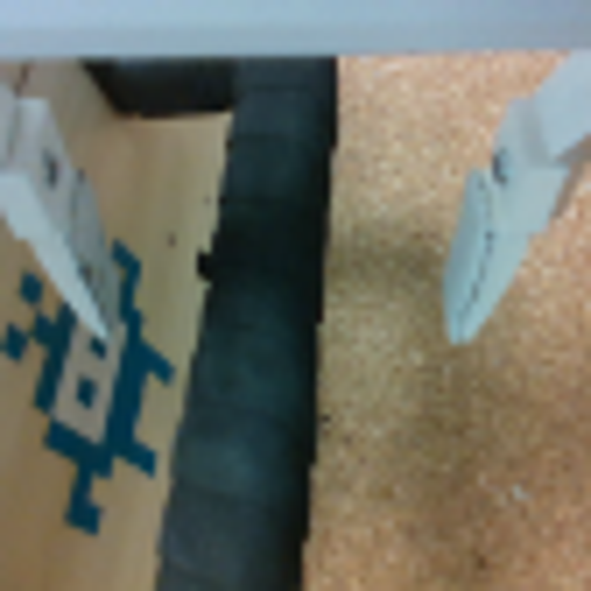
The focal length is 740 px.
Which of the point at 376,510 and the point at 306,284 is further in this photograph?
the point at 376,510

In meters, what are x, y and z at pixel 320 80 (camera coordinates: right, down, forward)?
(0.005, -0.058, 0.199)

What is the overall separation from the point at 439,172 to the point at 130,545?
0.223 m

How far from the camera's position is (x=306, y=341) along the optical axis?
0.556 ft

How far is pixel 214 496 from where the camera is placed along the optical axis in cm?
14.9

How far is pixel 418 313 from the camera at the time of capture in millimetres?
327

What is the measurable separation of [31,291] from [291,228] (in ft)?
0.250

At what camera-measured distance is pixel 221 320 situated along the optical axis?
169 millimetres

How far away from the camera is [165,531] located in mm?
150

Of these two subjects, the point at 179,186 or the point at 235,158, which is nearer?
the point at 235,158

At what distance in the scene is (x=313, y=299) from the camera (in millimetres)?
175

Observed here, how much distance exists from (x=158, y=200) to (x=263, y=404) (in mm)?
130

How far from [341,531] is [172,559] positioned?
0.157m

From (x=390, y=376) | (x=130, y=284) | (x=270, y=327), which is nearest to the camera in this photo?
(x=270, y=327)

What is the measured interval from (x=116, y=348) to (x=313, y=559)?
0.120 m

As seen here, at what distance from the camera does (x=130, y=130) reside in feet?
0.828

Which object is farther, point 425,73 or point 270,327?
point 425,73

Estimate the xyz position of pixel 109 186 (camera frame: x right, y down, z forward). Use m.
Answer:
(-0.062, -0.036, 0.240)

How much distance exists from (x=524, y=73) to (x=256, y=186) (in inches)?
9.42

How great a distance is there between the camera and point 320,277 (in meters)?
0.181

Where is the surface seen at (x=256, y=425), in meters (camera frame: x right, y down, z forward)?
(-0.010, 0.027, 0.156)

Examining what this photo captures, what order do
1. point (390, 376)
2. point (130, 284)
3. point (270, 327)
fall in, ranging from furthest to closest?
1. point (390, 376)
2. point (130, 284)
3. point (270, 327)

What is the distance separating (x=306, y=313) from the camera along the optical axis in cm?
17.2
